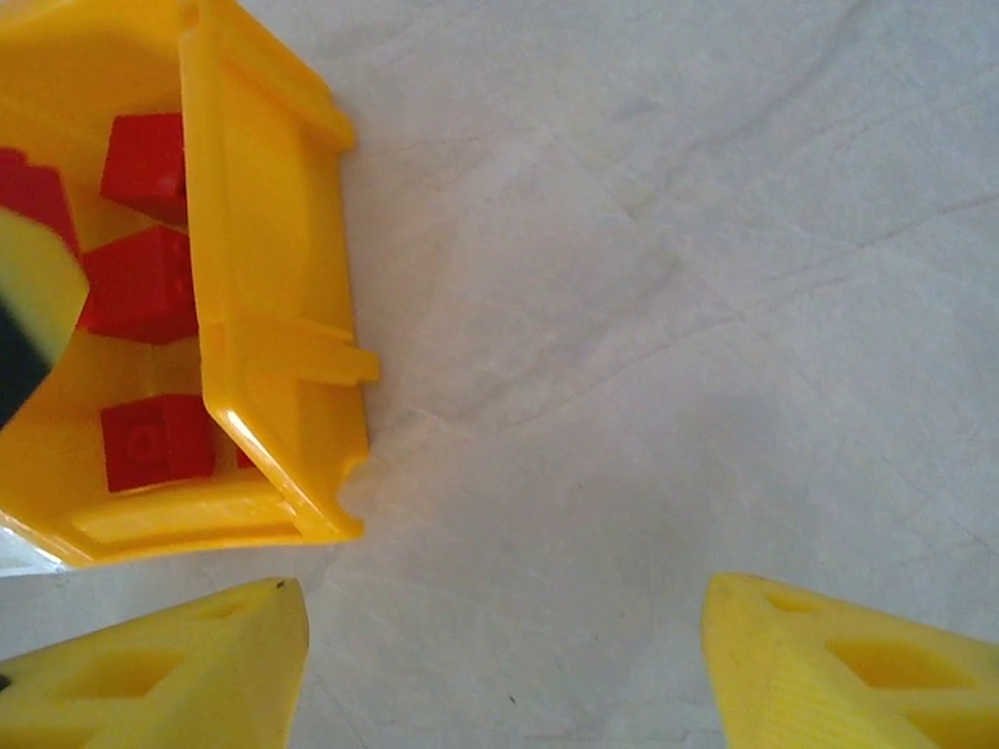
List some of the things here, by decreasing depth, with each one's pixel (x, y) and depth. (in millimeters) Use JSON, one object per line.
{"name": "red block", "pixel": [144, 166], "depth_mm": 221}
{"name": "red block", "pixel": [161, 439], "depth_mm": 218}
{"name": "red block", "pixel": [141, 283], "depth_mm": 213}
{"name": "yellow plastic bin", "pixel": [275, 361], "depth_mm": 163}

